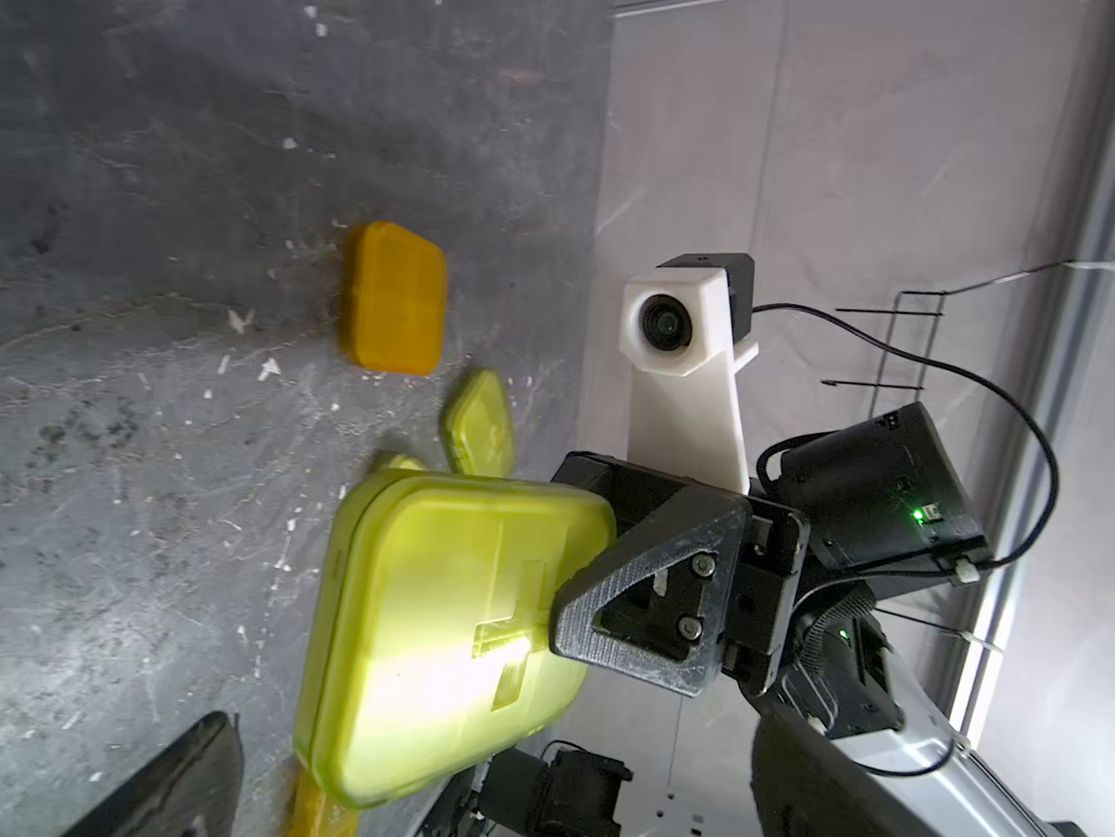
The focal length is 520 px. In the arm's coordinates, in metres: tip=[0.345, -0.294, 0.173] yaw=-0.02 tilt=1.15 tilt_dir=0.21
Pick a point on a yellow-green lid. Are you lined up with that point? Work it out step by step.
Yellow-green lid: at (438, 678)
Going straight down, the gripper lands at: (372, 698)
Error right in the image ≈ 0.015 m
Error up in the image ≈ -0.004 m
Image right, in the arm's axes = (cos(yaw), sin(yaw)) = (cos(-0.02), sin(-0.02)) = (1.000, -0.020)
Image up, in the arm's axes = (-sin(yaw), cos(yaw)) = (0.020, 1.000)
Move = error right × image right + error up × image up = 0.015 × (1.000, -0.020) + (-0.004) × (0.020, 1.000) = (0.015, -0.004) m
Target = tip + move = (0.345, -0.294) + (0.015, -0.004) = (0.360, -0.298) m
Distance to move = √(0.015² + (-0.004)²) = 0.016 m
Lined up (within 0.02 m)? 0.016 < 0.02, so yes
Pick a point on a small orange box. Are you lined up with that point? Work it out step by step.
Small orange box: at (396, 284)
Going straight down, the gripper lands at: (372, 698)
Error right in the image ≈ 0.163 m
Error up in the image ≈ 0.081 m
Image right, in the arm's axes = (cos(yaw), sin(yaw)) = (cos(-0.02), sin(-0.02)) = (1.000, -0.020)
Image up, in the arm's axes = (-sin(yaw), cos(yaw)) = (0.020, 1.000)
Move = error right × image right + error up × image up = 0.163 × (1.000, -0.020) + 0.081 × (0.020, 1.000) = (0.165, 0.078) m
Target = tip + move = (0.345, -0.294) + (0.165, 0.078) = (0.510, -0.216) m
Distance to move = √(0.165² + 0.078²) = 0.183 m
Lined up (within 0.02 m)? 0.183 ≥ 0.02, so no
